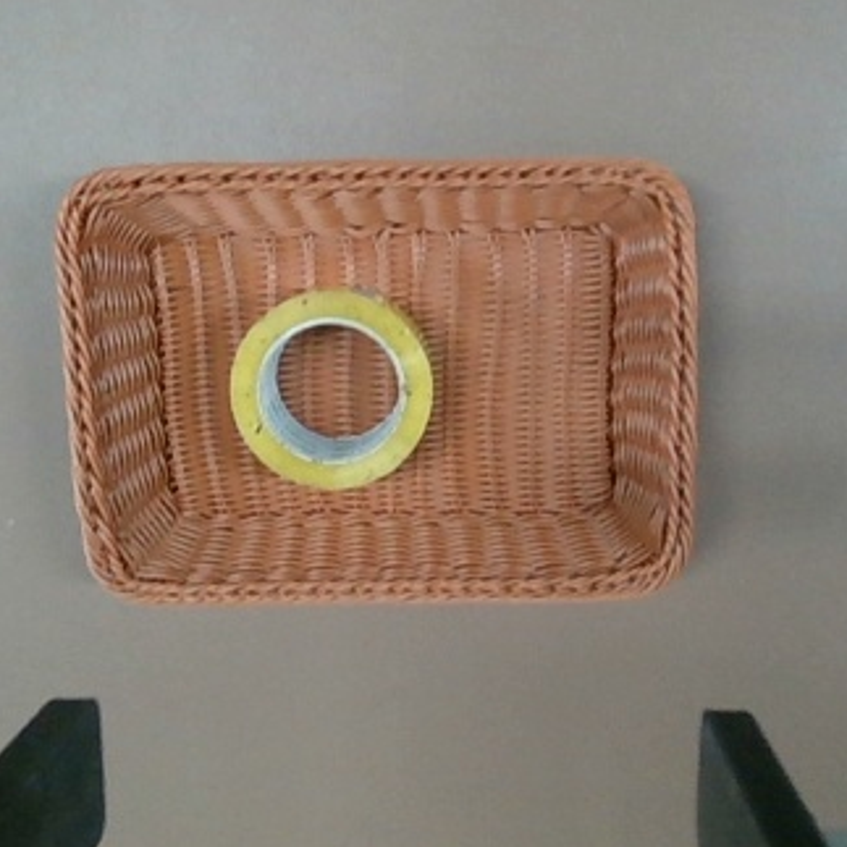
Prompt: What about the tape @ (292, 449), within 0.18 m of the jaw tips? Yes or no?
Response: no

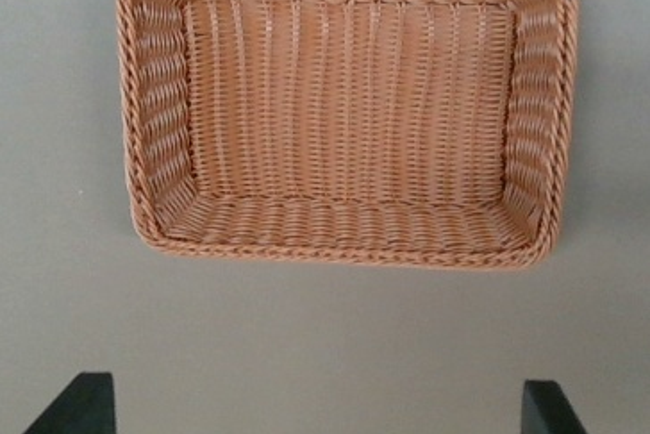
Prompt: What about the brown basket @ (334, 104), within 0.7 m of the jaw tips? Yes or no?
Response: yes

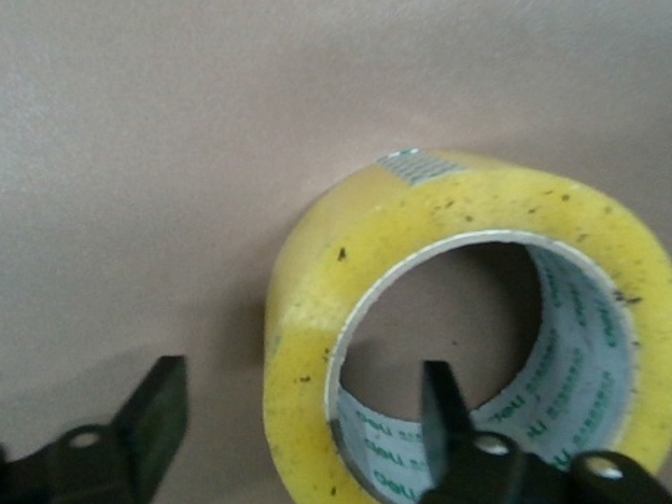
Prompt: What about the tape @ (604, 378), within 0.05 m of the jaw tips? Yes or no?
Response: no

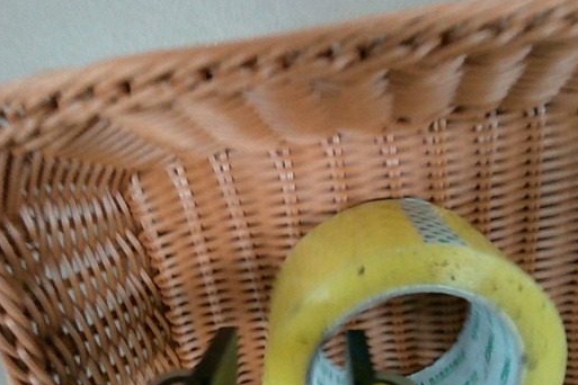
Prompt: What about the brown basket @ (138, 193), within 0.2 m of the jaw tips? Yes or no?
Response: yes

